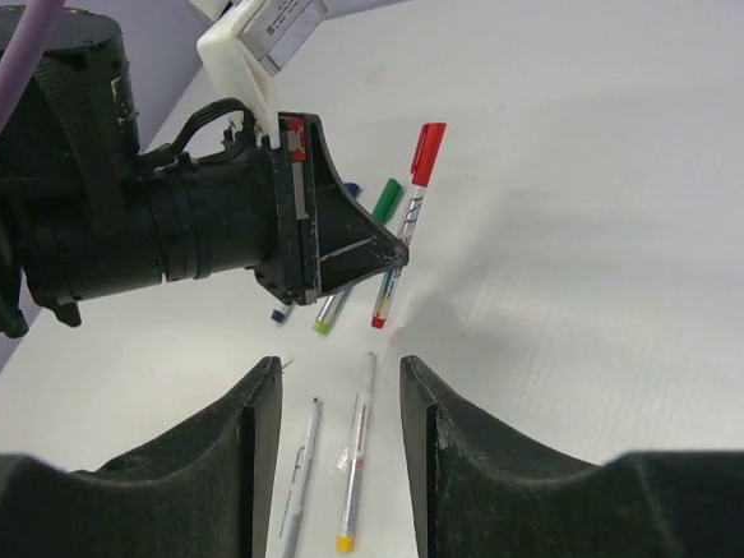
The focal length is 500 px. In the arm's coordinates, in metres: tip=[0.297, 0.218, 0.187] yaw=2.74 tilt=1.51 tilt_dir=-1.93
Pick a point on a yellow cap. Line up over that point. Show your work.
Yellow cap: pixel (345, 545)
Where the gripper would land: (504, 497)
Offset right in the picture ≈ -0.096 m
Offset up in the picture ≈ -0.018 m
Picture right, in the arm's axes = (cos(yaw), sin(yaw)) = (cos(2.74), sin(2.74)) = (-0.920, 0.391)
Picture up, in the arm's axes = (-sin(yaw), cos(yaw)) = (-0.391, -0.920)
Move = offset right · picture right + offset up · picture up = -0.096 · (-0.920, 0.391) + (-0.018) · (-0.391, -0.920) = (0.095, -0.021) m
Target = tip + move = (0.297, 0.218) + (0.095, -0.021) = (0.392, 0.197) m
Length of the move = √(0.095² + (-0.021)²) = 0.097 m
Lined up already (within 0.02 m)? 0.097 ≥ 0.02, so no
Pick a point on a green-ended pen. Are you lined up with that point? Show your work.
Green-ended pen: pixel (388, 203)
Where the gripper would land: (504, 497)
Offset right in the picture ≈ -0.048 m
Offset up in the picture ≈ 0.236 m
Picture right, in the arm's axes = (cos(yaw), sin(yaw)) = (cos(2.74), sin(2.74)) = (-0.920, 0.391)
Picture up, in the arm's axes = (-sin(yaw), cos(yaw)) = (-0.391, -0.920)
Move = offset right · picture right + offset up · picture up = -0.048 · (-0.920, 0.391) + 0.236 · (-0.391, -0.920) = (-0.048, -0.236) m
Target = tip + move = (0.297, 0.218) + (-0.048, -0.236) = (0.249, -0.018) m
Length of the move = √((-0.048)² + (-0.236)²) = 0.241 m
Lined up (within 0.02 m)? 0.241 ≥ 0.02, so no
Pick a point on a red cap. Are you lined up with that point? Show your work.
Red cap: pixel (430, 139)
Where the gripper would land: (504, 497)
Offset right in the picture ≈ 0.015 m (measured parallel to the ground, though from here the point appears left of the landing spot)
Offset up in the picture ≈ 0.192 m
Picture right, in the arm's axes = (cos(yaw), sin(yaw)) = (cos(2.74), sin(2.74)) = (-0.920, 0.391)
Picture up, in the arm's axes = (-sin(yaw), cos(yaw)) = (-0.391, -0.920)
Move = offset right · picture right + offset up · picture up = 0.015 · (-0.920, 0.391) + 0.192 · (-0.391, -0.920) = (-0.089, -0.171) m
Target = tip + move = (0.297, 0.218) + (-0.089, -0.171) = (0.208, 0.047) m
Length of the move = √((-0.089)² + (-0.171)²) = 0.193 m
Lined up (within 0.02 m)? 0.193 ≥ 0.02, so no
